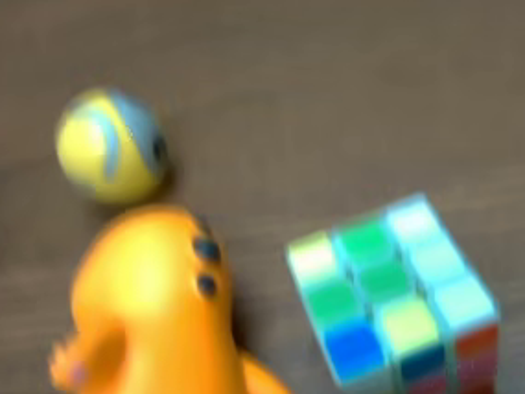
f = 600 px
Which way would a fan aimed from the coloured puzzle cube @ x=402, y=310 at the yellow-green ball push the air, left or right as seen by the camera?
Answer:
Left.
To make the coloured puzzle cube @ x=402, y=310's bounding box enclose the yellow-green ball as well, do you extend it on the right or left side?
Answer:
Left.
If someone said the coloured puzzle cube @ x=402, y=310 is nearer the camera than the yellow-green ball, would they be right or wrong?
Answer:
Right.
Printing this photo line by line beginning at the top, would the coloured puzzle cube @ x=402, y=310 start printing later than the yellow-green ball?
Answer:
Yes.
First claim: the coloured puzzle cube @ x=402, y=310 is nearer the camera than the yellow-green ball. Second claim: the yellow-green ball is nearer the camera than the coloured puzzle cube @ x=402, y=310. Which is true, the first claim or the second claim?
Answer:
The first claim.
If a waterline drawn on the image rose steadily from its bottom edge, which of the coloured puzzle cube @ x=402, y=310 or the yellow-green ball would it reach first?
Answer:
The coloured puzzle cube.
